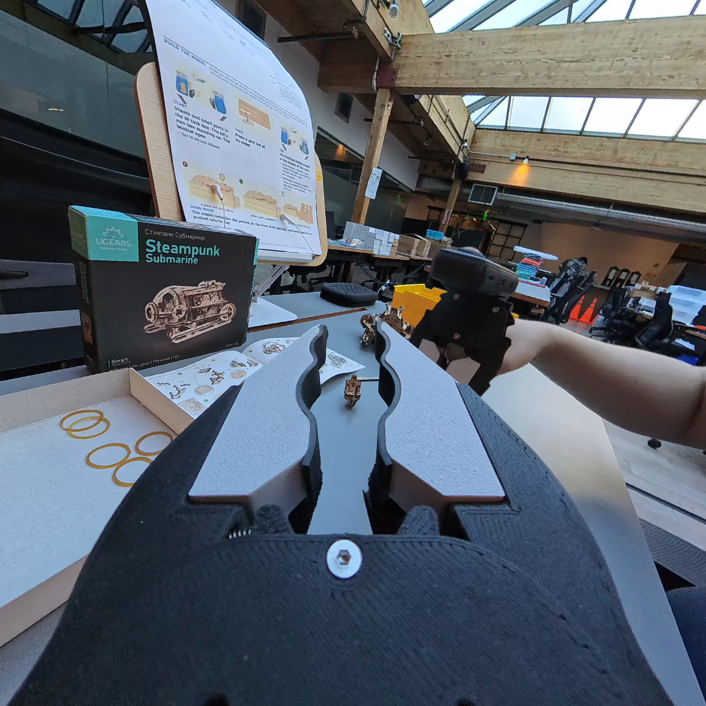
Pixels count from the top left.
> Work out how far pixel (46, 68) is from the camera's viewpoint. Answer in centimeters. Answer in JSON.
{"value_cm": 260.8}
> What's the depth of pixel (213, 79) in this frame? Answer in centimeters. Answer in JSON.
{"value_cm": 41.6}
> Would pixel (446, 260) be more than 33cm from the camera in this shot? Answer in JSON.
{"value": false}
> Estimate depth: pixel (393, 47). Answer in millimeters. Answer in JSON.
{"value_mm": 3919}
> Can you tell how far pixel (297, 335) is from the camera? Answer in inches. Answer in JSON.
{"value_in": 22.4}
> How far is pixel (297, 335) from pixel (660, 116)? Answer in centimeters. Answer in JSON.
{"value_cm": 762.1}
